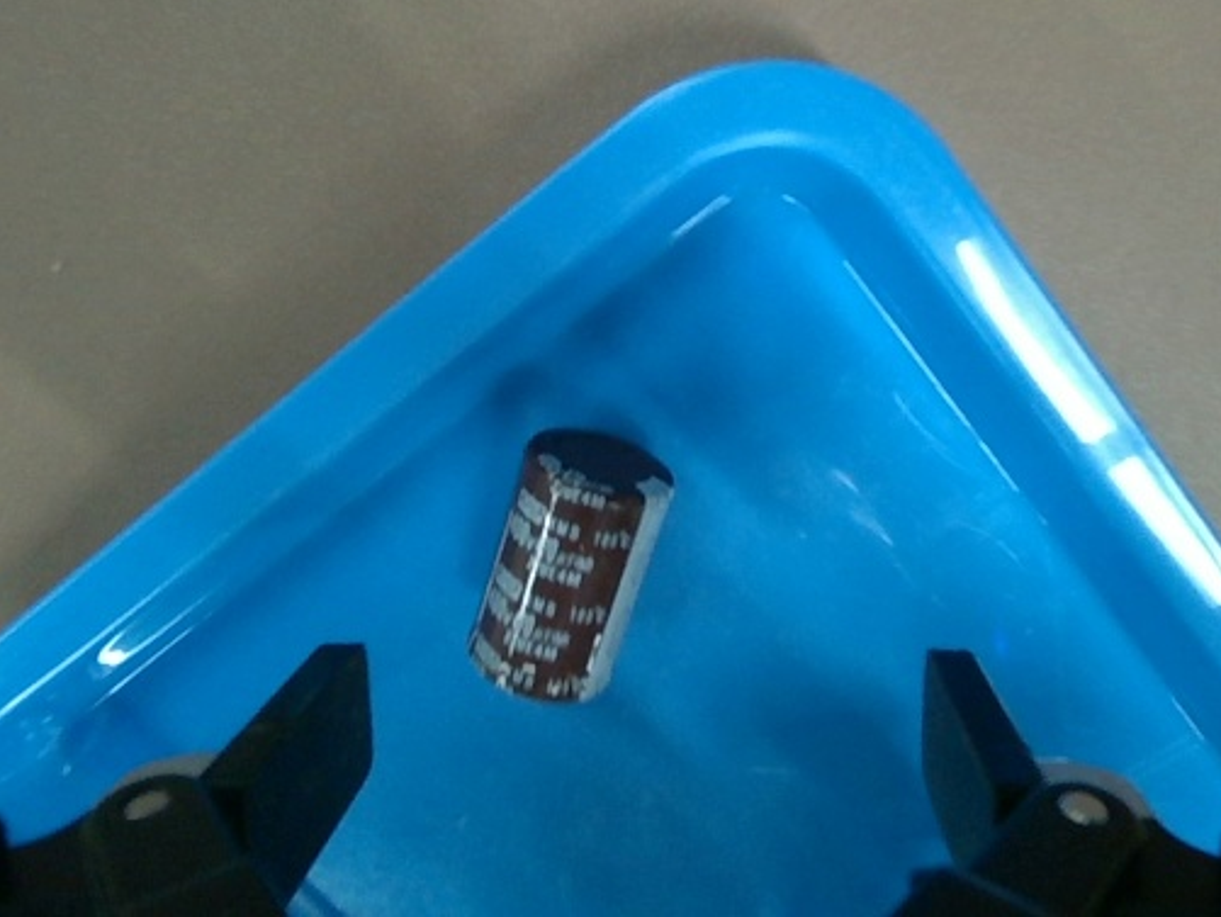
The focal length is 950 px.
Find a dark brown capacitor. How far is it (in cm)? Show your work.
Pixel: (592, 492)
Opposite edges: (532, 697), (609, 436)
Apparent span = sqrt((609 - 532)**2 + (697 - 436)**2) = 272 px
Real span ~ 5.1 cm
Depth = focal length * real span / apparent span = 950 * 5.1 / 272 = 17.8 cm
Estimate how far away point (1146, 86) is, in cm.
17.9
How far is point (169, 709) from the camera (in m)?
0.21
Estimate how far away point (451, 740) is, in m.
0.21
